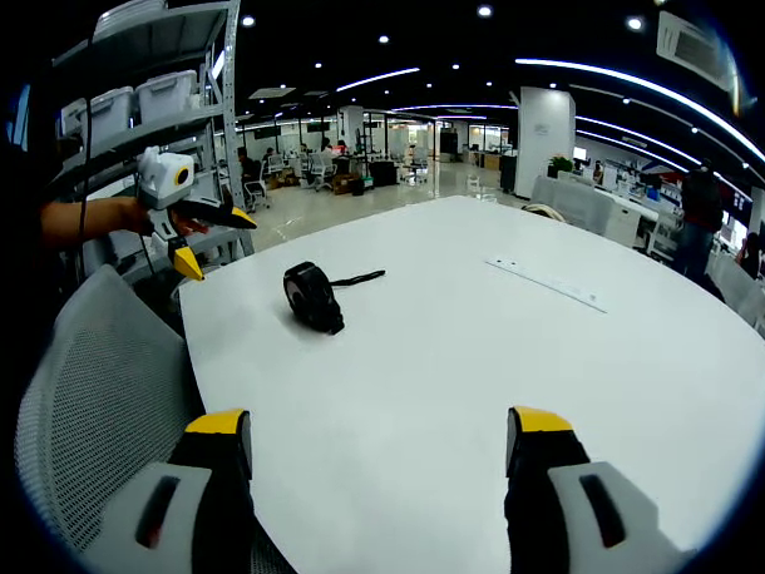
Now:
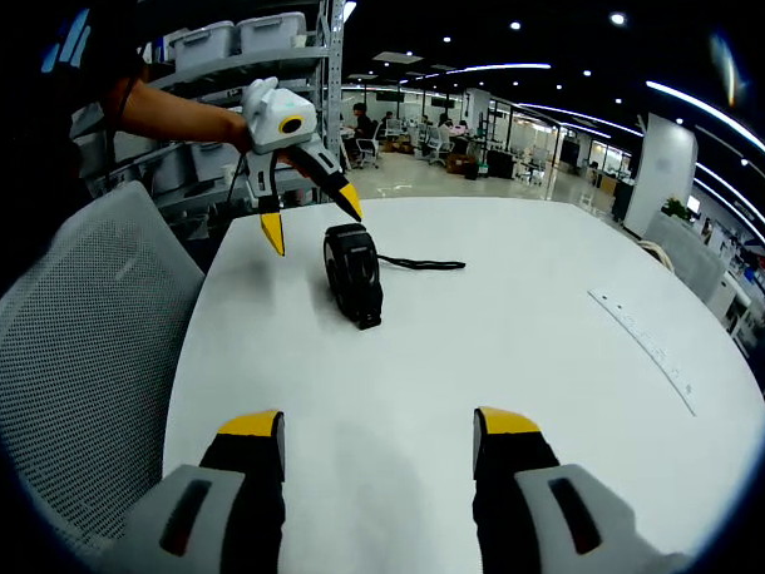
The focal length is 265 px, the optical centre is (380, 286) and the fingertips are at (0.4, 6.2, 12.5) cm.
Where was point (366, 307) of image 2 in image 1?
[333, 317]
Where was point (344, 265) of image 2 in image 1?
[309, 292]
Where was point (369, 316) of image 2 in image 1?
[336, 323]
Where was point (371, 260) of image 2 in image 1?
[327, 284]
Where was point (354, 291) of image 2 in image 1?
[322, 308]
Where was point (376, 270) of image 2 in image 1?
[331, 290]
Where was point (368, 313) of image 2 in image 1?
[334, 321]
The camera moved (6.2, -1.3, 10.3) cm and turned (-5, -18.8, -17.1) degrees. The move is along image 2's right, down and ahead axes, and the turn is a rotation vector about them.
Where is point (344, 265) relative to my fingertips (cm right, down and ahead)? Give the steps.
Same point in image 1: (309, 292)
Lens distortion: small
Corrected for the turn = (309, 292) rotated by (5, 18.8, 17.1) degrees = (401, 261)
Parallax in x = 401 − 344 = 57 px
Pixels from centre = 401 − 380 = 21 px
Depth = (focal length × move right − pixels from centre × move ahead) ÷ parallax = (265 × 6.2 − 21 × 10.3) ÷ 57 = (1643 − 216.3) ÷ 57 = 1426.7 ÷ 57 = 25.0 cm
Right of the camera ≈ -3.5 cm
Down from the camera ≈ -2.1 cm
From the fingertips = (right, down, depth) − fingertips = (-3.5, -2.1, 25.0) − (0.4, 6.2, 12.5) = (-3.9, -8.3, 12.5) cm
Between the fingers? no
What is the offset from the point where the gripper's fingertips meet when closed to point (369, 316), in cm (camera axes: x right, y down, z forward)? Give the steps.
Same point in image 1: (336, 323)
Lens distortion: small
Corrected for the turn = (336, 323) rotated by (5, 18.8, 17.1) degrees = (417, 298)
Parallax in x = 417 − 369 = 48 px
Pixels from centre = 417 − 380 = 37 px
Depth = (focal length × move right − pixels from centre × move ahead) ÷ parallax = (265 × 6.2 − 37 × 10.3) ÷ 48 = (1643 − 381.1) ÷ 48 = 1261.9 ÷ 48 = 26.3 cm
Right of the camera = (x − centre x) × depth ÷ focal length = (369 − 380) × 26.3 ÷ 265 = -1.1 cm
Down from the camera = (y − centre y) × depth ÷ focal length = (316 − 286) × 26.3 ÷ 265 = 3.0 cm
From the fingertips = (right, down, depth) − fingertips = (-1.1, 3.0, 26.3) − (0.4, 6.2, 12.5) = (-1.5, -3.2, 13.8) cm
Between the fingers? no
